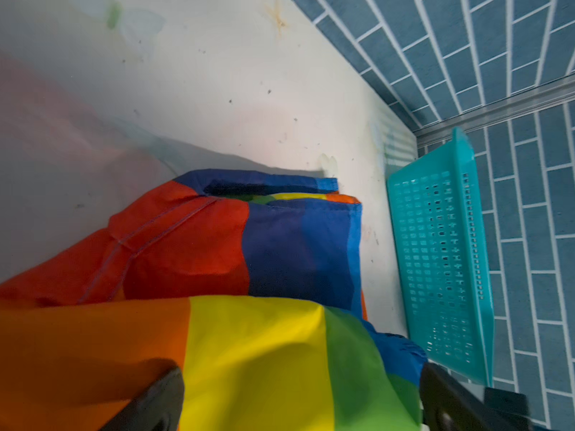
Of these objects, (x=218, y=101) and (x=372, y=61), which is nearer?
(x=218, y=101)

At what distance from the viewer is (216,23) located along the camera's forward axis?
185mm

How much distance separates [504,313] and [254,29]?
2.178 ft

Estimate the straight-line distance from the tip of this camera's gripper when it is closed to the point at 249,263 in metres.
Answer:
0.07

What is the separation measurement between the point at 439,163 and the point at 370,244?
5.37 inches

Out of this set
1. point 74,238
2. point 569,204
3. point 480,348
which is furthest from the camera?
point 569,204

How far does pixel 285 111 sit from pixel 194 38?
0.280ft

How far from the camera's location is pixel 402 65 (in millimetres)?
382

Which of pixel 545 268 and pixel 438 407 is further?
pixel 545 268

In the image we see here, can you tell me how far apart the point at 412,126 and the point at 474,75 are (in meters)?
0.16

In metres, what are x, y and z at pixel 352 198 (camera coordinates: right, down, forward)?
(0.069, -0.015, 0.250)

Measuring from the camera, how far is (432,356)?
0.35 m

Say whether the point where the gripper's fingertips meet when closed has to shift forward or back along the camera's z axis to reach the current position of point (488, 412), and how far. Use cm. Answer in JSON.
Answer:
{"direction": "back", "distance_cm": 3.0}

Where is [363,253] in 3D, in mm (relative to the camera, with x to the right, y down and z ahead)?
(101, 49, 312)

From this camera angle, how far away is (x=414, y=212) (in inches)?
13.90

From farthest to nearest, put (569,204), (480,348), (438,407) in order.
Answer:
(569,204) > (480,348) > (438,407)

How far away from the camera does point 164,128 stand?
147 mm

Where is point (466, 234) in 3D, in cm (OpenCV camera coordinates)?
(22.6, 2.3, 28.9)

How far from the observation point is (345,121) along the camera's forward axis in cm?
31.6

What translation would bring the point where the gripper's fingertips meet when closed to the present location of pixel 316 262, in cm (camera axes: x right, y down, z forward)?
(1.8, -2.2, 10.1)

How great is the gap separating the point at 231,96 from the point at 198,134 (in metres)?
0.04

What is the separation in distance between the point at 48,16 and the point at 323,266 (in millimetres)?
197

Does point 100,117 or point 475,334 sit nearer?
point 100,117

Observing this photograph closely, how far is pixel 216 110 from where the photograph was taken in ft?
0.57

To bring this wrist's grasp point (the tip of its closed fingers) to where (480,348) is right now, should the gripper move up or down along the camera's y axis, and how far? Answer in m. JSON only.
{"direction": "down", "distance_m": 0.106}

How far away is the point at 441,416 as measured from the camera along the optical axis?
0.07 metres

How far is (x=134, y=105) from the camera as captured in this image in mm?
138
